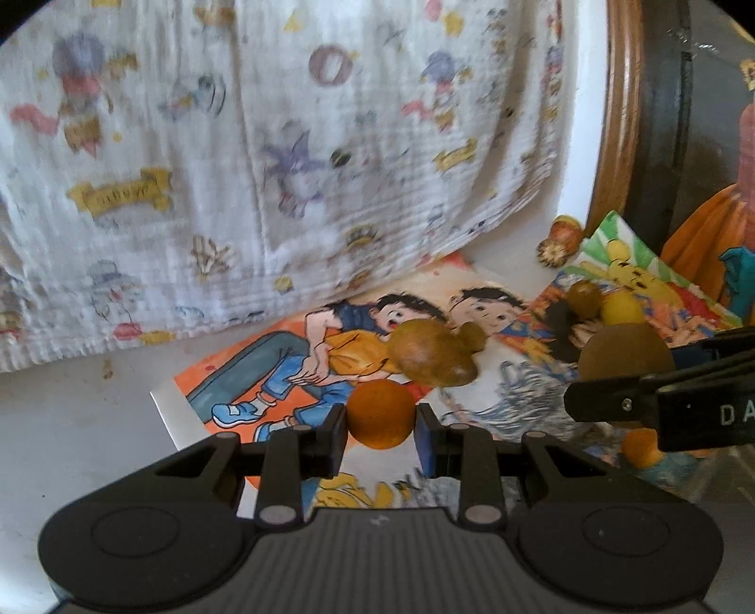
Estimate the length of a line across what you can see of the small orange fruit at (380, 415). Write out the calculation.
Physical span ≈ 3.0 cm
Endpoints: (380, 379), (380, 449)
Span in pixels = 449 − 379 = 70 px
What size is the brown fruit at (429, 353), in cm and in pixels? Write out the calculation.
Physical span ≈ 6.9 cm
Endpoints: (397, 326), (465, 384)
Span in pixels = √((465 − 397)² + (384 − 326)²) = 89 px
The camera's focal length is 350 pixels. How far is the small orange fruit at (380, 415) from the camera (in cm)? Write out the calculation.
Distance = focal length × physical span / span in pixels = 350 × 3.0 / 70 = 15.0 cm
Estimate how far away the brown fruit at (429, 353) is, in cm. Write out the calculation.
Distance = focal length × physical span / span in pixels = 350 × 6.9 / 89 = 27.1 cm
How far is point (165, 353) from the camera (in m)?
0.253
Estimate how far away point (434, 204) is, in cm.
34.2
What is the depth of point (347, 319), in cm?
34.5
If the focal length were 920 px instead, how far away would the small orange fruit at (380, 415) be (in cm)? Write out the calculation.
Distance = focal length × physical span / span in pixels = 920 × 3.0 / 70 = 39.4 cm
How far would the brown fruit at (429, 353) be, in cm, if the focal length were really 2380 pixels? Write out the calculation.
Distance = focal length × physical span / span in pixels = 2380 × 6.9 / 89 = 184.5 cm
